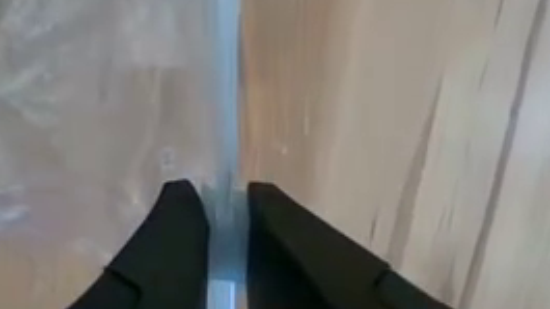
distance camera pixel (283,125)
23.9 centimeters
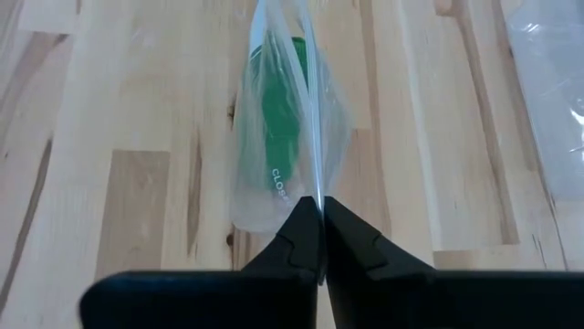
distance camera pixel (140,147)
23.9 centimeters
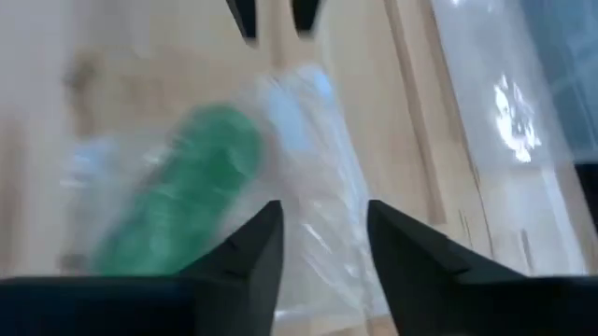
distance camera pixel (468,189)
26.5 centimeters
